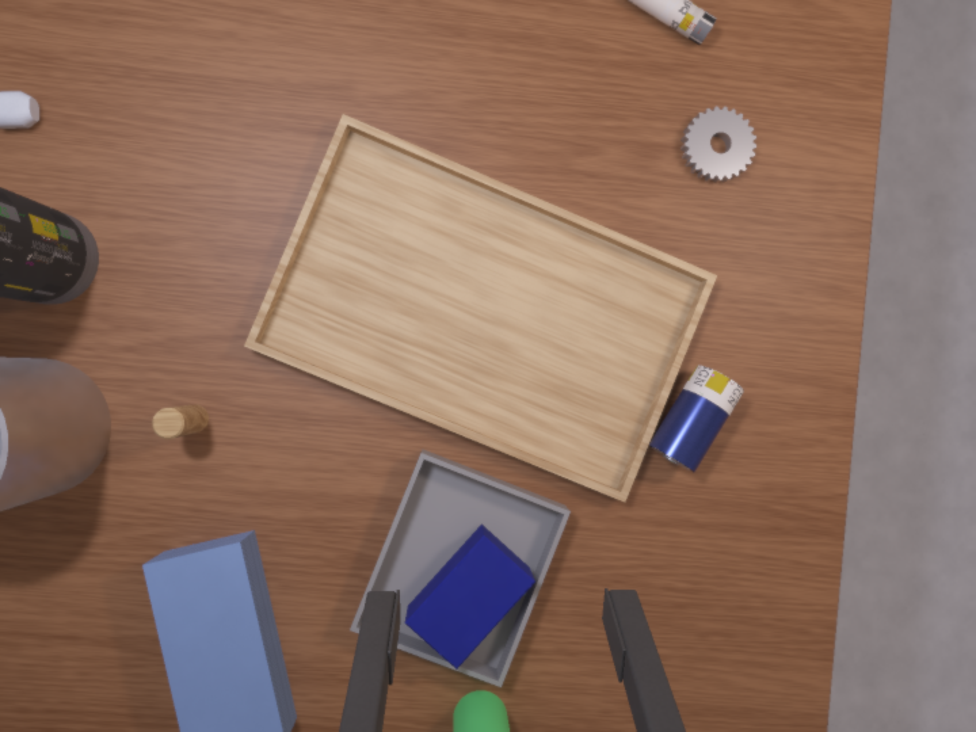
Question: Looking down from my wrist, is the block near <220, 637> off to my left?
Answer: yes

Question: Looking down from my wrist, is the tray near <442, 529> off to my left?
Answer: yes

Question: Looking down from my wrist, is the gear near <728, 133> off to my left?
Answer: no

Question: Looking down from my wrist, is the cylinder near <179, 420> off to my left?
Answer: yes

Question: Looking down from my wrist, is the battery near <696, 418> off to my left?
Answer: no

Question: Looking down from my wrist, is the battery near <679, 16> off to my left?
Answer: no

